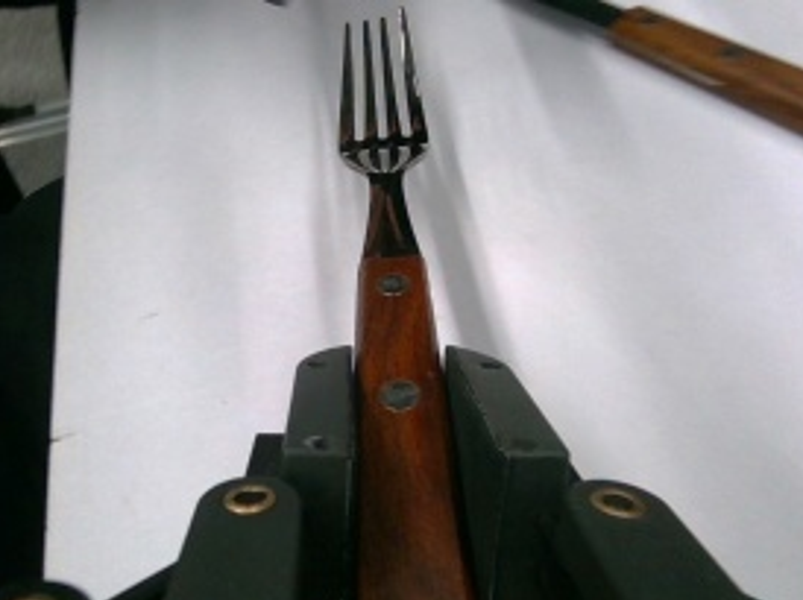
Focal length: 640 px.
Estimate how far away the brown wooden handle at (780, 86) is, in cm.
18.3
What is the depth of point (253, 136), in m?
0.223
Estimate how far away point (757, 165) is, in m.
0.189
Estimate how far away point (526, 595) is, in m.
0.072
